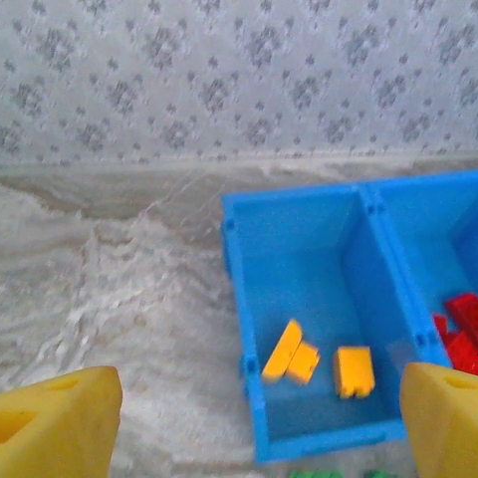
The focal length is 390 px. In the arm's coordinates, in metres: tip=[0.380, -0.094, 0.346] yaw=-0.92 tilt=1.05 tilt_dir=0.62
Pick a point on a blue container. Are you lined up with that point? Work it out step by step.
Blue container: at (358, 261)
Spot straight below the gripper: (242, 476)
Gap right in the image: about 0.121 m
Gap up in the image: about 0.201 m
Image right, in the arm's axes = (cos(yaw), sin(yaw)) = (cos(-0.92), sin(-0.92)) = (0.606, -0.796)
Image up, in the arm's axes = (-sin(yaw), cos(yaw)) = (0.796, 0.606)
Move = gap right * image right + gap up * image up = 0.121 * (0.606, -0.796) + 0.201 * (0.796, 0.606) = (0.233, 0.025) m
New position = tip + move = (0.380, -0.094) + (0.233, 0.025) = (0.613, -0.069) m
Distance to move = sqrt(0.233^2 + 0.025^2) = 0.234 m
Lined up (within 0.02 m)? 0.234 >= 0.02, so no
